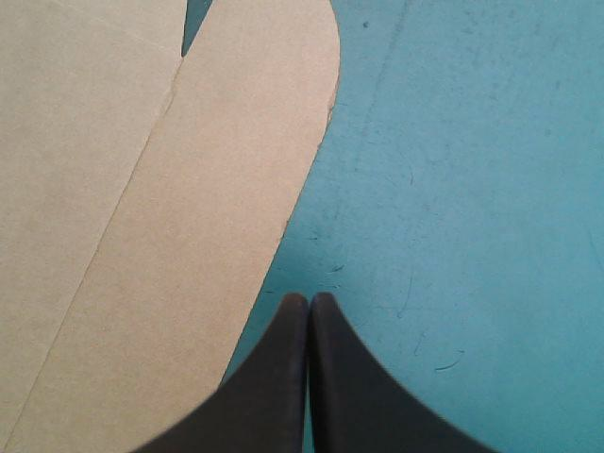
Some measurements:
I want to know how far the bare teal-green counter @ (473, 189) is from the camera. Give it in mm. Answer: 291 mm
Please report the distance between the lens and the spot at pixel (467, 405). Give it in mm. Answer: 280 mm
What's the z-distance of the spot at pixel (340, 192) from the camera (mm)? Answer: 287 mm
